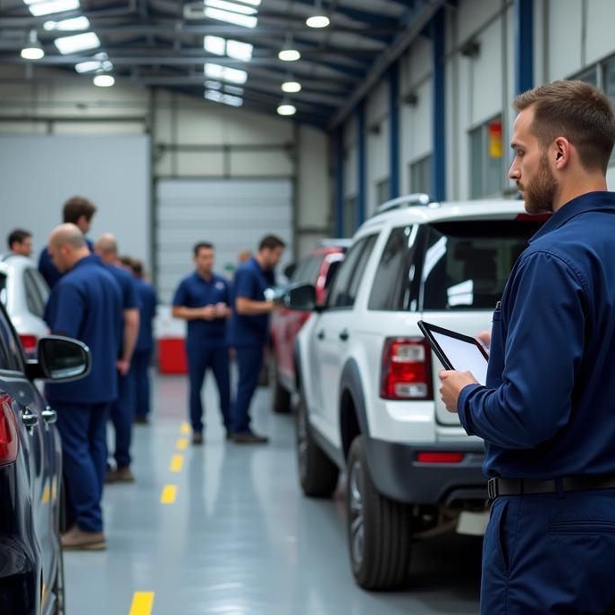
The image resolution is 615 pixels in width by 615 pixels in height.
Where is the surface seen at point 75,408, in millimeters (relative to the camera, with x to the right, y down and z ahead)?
(-1382, 600, 6777)

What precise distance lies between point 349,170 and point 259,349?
693 inches

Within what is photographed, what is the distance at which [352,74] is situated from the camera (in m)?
25.5

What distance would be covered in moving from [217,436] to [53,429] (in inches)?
321

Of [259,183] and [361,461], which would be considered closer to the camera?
[361,461]

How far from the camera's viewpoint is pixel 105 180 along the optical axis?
92.7 ft

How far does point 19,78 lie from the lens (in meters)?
29.0

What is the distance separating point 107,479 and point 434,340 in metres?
7.19

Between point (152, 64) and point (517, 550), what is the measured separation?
2399cm

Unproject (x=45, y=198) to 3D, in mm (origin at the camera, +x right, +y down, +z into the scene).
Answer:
(-6451, -2672, 27877)

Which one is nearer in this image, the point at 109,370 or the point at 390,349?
the point at 390,349

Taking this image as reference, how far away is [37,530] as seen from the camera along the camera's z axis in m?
3.22

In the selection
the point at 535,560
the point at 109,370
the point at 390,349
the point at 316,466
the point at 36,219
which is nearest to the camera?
the point at 535,560

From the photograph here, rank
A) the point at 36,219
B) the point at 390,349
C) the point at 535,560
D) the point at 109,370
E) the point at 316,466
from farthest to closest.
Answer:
the point at 36,219, the point at 316,466, the point at 109,370, the point at 390,349, the point at 535,560

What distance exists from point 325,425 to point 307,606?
5.80ft

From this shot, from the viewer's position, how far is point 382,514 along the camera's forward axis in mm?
5721

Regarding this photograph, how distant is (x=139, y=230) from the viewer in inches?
1115

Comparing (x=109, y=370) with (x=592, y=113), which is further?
(x=109, y=370)

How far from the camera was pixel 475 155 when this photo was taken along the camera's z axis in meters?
17.5

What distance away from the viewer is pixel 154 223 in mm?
29070

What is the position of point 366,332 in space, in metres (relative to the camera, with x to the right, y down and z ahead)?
(0.30, 0.13, 5.88)

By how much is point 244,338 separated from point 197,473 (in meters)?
2.26

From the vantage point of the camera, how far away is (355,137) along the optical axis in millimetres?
27836
